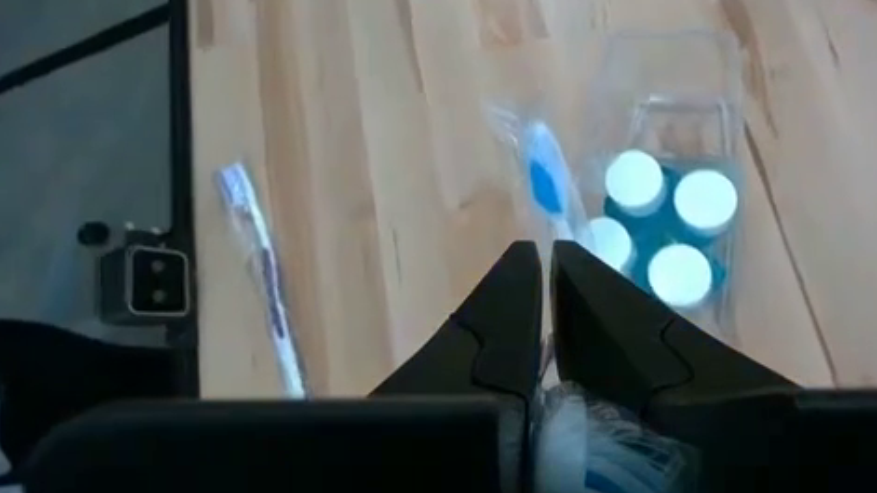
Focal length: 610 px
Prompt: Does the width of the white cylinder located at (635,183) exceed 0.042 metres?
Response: no

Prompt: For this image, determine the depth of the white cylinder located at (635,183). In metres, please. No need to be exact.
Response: Roughly 0.24 metres.

